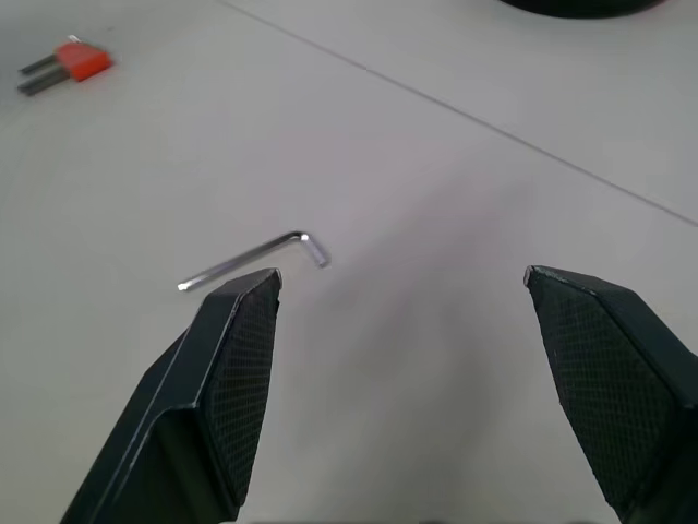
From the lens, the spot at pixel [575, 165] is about 25.4 cm away.
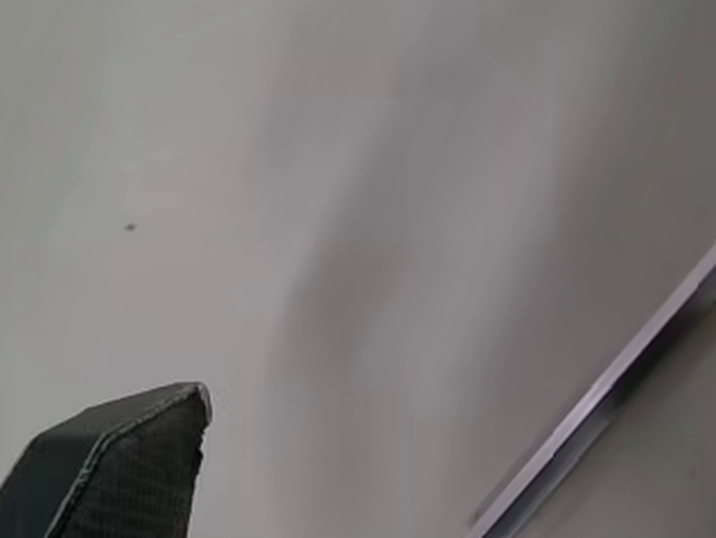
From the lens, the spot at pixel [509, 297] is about 12.7 cm away.
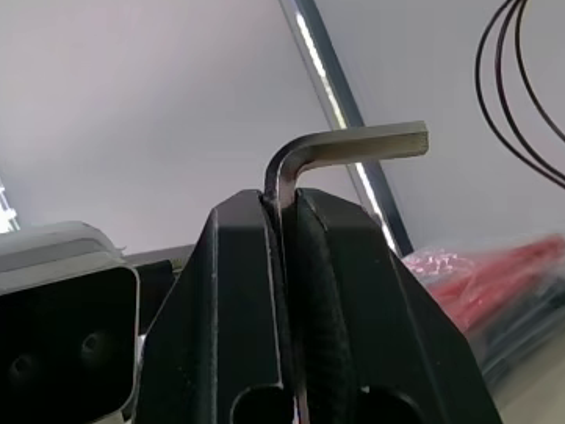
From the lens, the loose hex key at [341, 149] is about 10.5 cm away.
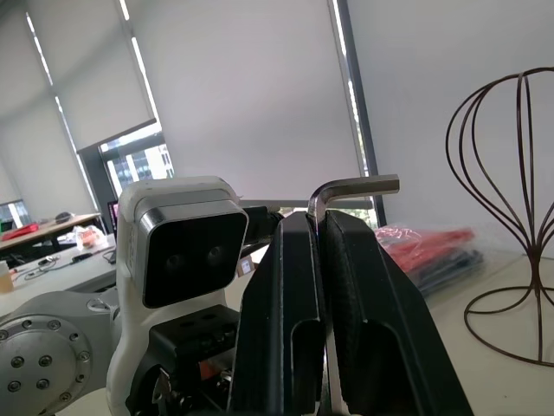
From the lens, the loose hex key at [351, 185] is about 10.2 cm away.
